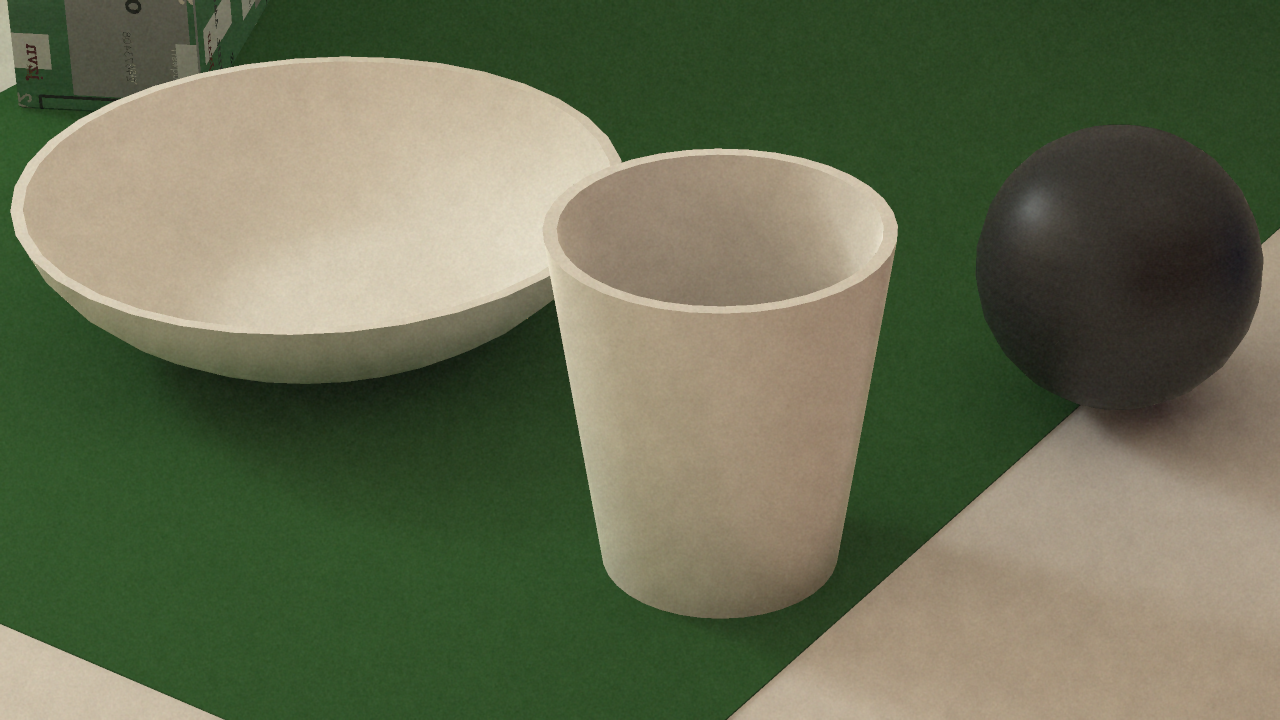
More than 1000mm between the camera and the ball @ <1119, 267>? Nope
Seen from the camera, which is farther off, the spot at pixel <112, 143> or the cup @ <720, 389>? The spot at pixel <112, 143>
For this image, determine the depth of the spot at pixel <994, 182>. 921mm
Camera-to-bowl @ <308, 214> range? 899mm
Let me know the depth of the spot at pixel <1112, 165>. 785mm
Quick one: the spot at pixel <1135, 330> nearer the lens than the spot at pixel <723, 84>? Yep
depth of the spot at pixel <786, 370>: 705mm
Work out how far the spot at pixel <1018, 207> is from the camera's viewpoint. 792mm
